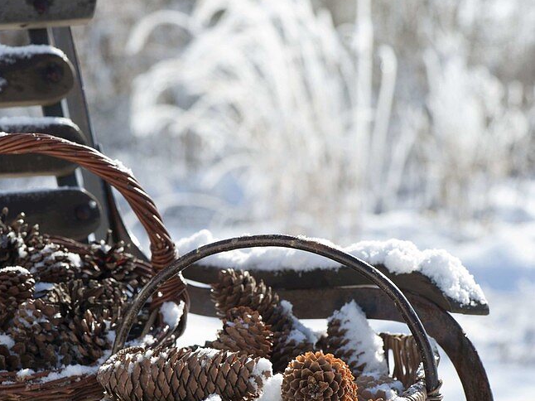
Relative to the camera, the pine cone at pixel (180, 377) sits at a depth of 119.4 centimeters.
